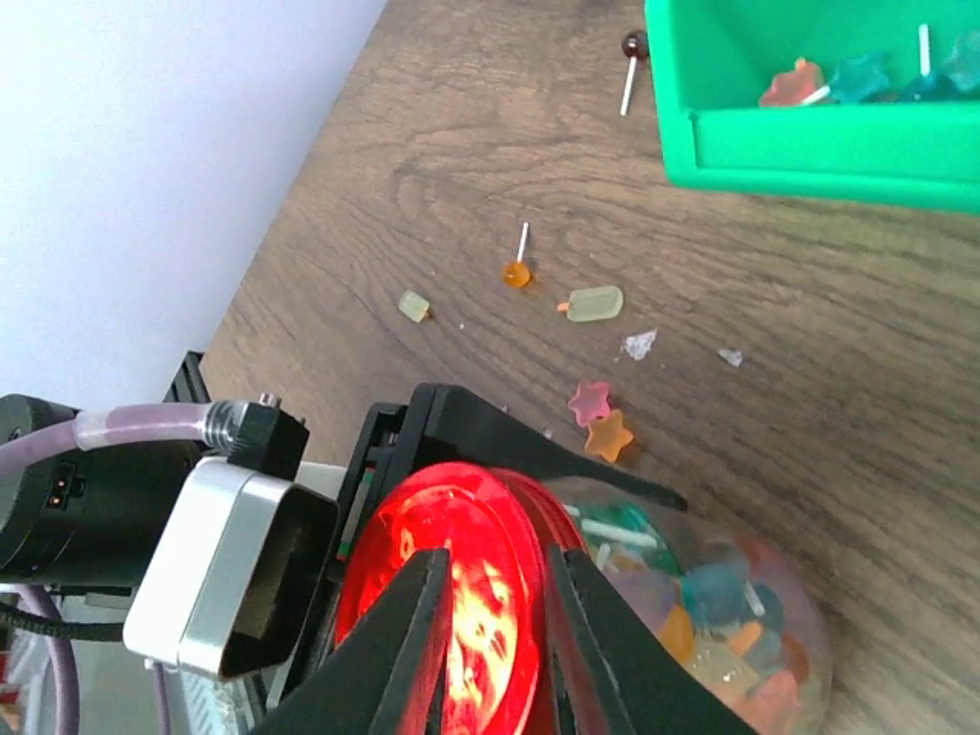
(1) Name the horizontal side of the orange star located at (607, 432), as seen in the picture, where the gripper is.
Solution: left
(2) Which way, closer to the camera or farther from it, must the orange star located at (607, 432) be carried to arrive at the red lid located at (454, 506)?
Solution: closer
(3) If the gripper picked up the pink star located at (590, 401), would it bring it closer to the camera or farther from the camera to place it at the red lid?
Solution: closer
